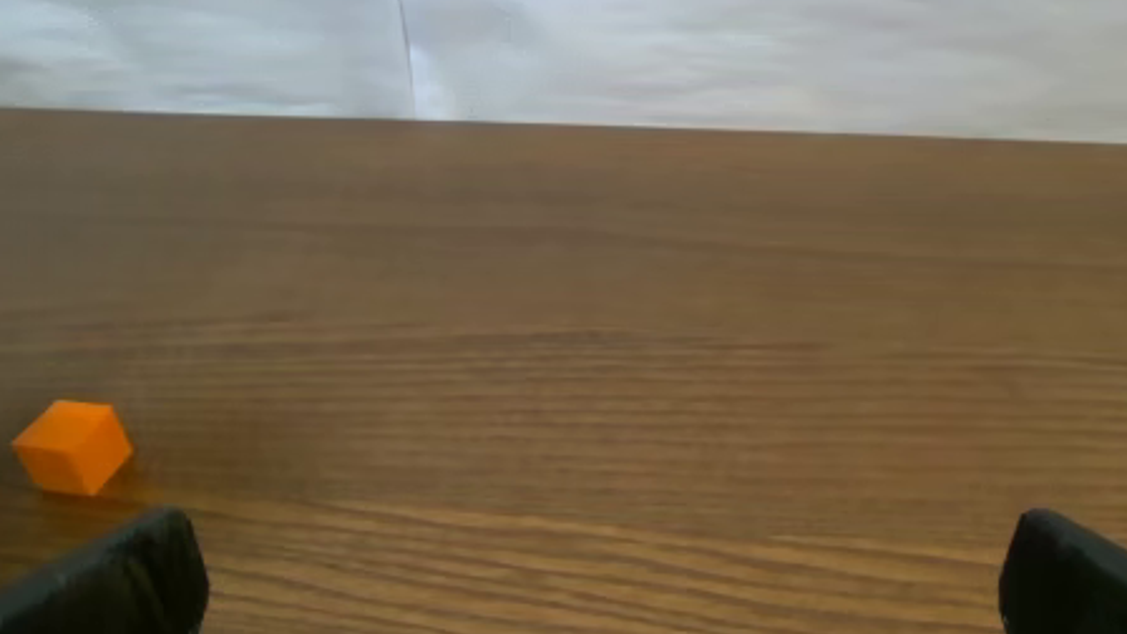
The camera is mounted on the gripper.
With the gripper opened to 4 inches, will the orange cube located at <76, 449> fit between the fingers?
yes
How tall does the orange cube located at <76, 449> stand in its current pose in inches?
I'd say 1.0 inches.
